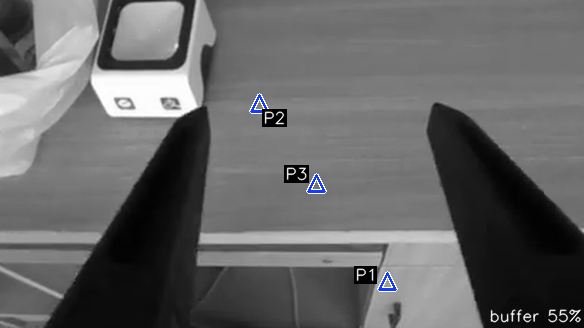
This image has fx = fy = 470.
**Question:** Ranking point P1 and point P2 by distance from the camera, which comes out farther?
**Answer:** That would be point P1.

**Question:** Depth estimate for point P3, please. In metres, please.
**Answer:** Estimated at 0.415 meters.

